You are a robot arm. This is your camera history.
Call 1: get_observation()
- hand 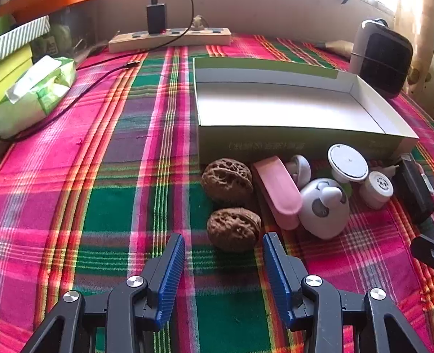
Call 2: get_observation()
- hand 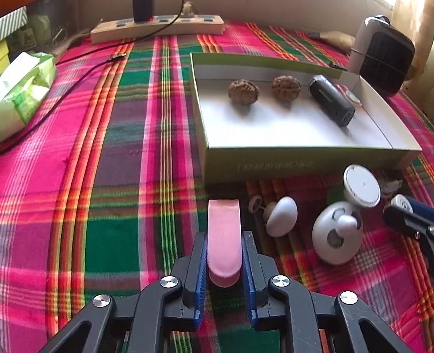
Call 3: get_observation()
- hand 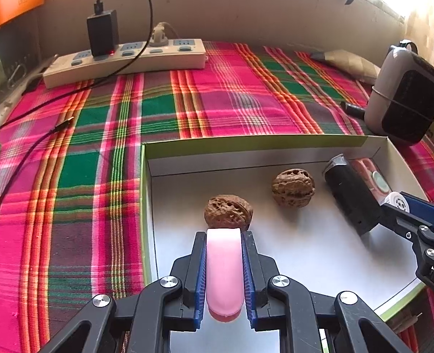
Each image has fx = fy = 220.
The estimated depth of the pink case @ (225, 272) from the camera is 97 mm.
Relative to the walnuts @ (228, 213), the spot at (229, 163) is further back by 42 mm.
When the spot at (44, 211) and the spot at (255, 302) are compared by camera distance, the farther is the spot at (44, 211).
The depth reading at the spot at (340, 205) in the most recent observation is 167 mm.
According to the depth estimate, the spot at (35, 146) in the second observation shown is 162 mm from the camera.
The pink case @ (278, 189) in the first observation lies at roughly 131 mm from the camera.
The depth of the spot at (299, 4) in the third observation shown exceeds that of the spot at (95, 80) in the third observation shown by 90 mm.
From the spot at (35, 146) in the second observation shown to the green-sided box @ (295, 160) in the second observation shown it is 232 mm.
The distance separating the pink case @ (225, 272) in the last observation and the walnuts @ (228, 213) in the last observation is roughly 39 mm.
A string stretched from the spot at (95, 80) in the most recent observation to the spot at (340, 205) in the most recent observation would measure 337 mm.
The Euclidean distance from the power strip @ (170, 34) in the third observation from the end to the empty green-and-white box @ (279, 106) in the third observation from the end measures 295 mm.
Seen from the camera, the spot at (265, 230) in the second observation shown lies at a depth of 140 mm.
